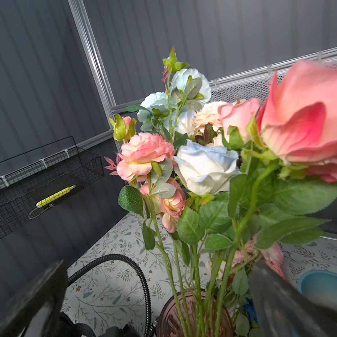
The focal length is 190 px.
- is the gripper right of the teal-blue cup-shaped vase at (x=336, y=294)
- No
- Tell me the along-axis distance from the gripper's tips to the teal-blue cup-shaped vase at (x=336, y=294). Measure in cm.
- Around 9.9 cm to go.
